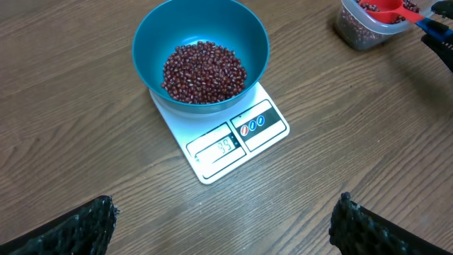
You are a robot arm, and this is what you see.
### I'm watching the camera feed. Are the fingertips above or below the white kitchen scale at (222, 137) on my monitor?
Below

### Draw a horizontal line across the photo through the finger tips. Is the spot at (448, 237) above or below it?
Below

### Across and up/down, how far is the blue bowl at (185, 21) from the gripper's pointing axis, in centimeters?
Left by 6.2cm; up by 6.4cm

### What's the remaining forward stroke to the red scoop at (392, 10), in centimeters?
33.7cm

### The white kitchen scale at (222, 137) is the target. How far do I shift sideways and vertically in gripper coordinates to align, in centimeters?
Left by 0.7cm; down by 8.5cm

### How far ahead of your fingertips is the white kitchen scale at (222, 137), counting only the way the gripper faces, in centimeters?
21.7cm

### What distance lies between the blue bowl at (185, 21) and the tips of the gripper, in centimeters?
31.0cm

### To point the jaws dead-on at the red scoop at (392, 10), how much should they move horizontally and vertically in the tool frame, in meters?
Right by 0.262m; up by 0.081m

